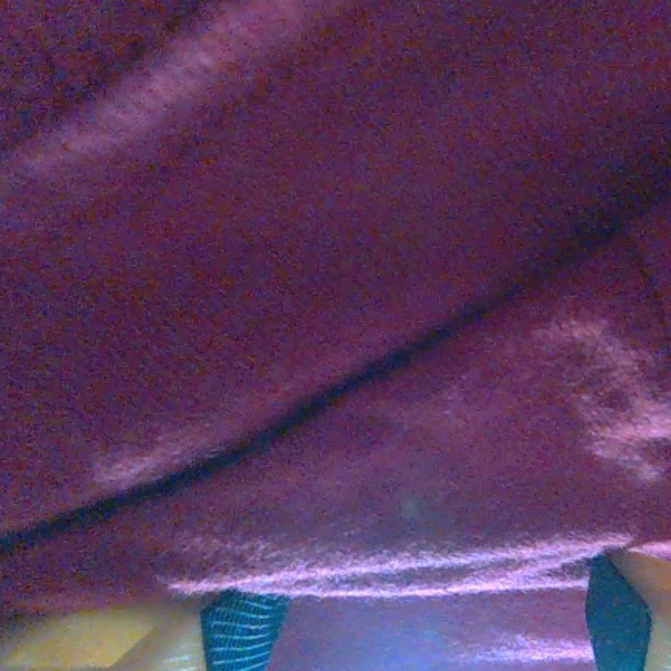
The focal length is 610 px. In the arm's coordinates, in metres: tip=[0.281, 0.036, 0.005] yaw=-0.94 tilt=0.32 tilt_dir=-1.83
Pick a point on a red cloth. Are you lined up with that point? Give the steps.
Red cloth: at (332, 169)
Going straight down, the gripper lands at: (423, 541)
Offset right in the picture ≈ -0.008 m
Offset up in the picture ≈ 0.062 m
Picture right, in the arm's axes = (cos(yaw), sin(yaw)) = (cos(-0.94), sin(-0.94)) = (0.590, -0.808)
Picture up, in the arm's axes = (-sin(yaw), cos(yaw)) = (0.808, 0.590)
Move = offset right × picture right + offset up × picture up = -0.008 × (0.590, -0.808) + 0.062 × (0.808, 0.590) = (0.045, 0.043) m
Target = tip + move = (0.281, 0.036) + (0.045, 0.043) = (0.326, 0.079) m
Distance to move = √(0.045² + 0.043²) = 0.062 m
Lined up (within 0.02 m)? 0.062 ≥ 0.02, so no
